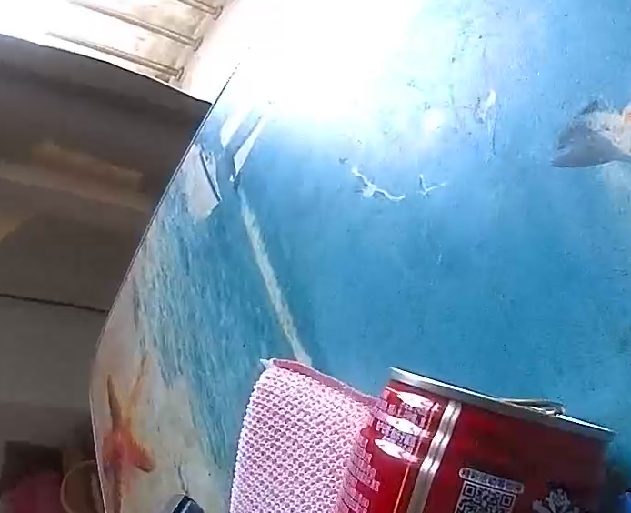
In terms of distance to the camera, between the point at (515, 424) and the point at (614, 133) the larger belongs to the point at (614, 133).
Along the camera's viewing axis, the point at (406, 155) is 23.0 centimetres out.
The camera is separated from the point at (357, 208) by 24.8 centimetres.
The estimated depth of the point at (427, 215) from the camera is 21.3 centimetres.
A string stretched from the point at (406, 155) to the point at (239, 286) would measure 13.2 centimetres.
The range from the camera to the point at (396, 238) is 22.3 centimetres.
